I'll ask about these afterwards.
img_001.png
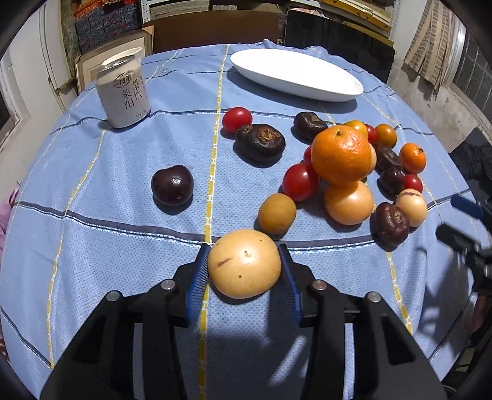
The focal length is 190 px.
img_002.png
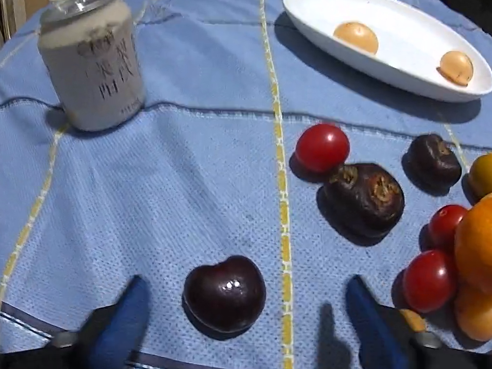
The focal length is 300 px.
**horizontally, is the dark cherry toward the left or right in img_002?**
Right.

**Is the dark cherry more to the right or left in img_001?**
Left.

